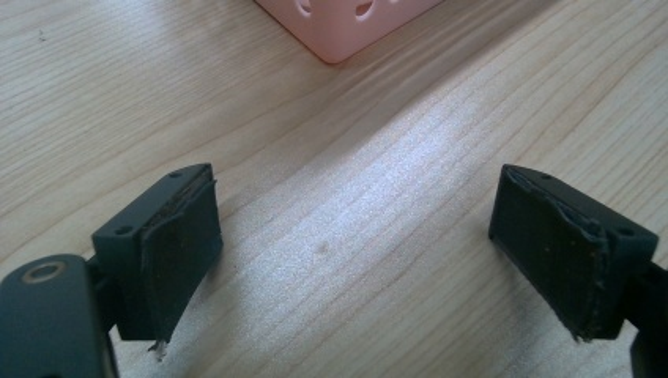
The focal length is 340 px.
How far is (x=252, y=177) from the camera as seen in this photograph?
14.1cm

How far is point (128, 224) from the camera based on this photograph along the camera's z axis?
0.069 metres

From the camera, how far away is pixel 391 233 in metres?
0.130

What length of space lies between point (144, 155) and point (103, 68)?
60 millimetres

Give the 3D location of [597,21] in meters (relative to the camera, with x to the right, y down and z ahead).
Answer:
(0.139, -0.088, 0.178)

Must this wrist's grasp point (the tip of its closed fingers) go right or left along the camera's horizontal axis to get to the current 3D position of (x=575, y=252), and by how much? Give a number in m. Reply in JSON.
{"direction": "right", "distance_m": 0.042}

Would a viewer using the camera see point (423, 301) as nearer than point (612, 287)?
No

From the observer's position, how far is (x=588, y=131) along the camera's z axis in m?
0.150

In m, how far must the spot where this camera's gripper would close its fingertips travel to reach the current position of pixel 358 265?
0.029

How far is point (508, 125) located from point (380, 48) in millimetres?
71

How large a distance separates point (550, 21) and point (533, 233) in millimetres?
150

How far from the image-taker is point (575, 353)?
0.371 feet

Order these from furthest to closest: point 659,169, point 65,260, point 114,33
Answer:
1. point 114,33
2. point 659,169
3. point 65,260

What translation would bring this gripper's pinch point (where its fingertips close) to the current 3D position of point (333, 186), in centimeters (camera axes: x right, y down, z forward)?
(-1.0, -0.3, 2.7)

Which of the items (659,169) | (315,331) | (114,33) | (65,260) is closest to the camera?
(65,260)

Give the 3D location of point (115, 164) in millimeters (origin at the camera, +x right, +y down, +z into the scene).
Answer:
(-94, -11, 146)

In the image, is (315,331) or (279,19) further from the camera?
(279,19)

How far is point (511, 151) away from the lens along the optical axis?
14.6 centimetres

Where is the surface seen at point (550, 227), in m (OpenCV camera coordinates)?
(0.051, 0.009, 0.080)

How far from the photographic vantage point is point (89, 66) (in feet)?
0.556

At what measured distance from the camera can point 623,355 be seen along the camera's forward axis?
0.097 metres

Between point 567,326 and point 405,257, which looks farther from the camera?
point 405,257

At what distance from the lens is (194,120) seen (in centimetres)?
15.4

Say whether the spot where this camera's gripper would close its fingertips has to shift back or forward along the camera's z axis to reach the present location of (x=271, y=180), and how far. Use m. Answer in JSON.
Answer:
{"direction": "forward", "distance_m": 0.029}

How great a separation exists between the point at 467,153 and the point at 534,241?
0.066 metres

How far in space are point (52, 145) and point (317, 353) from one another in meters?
0.145

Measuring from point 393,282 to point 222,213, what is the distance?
0.070 m
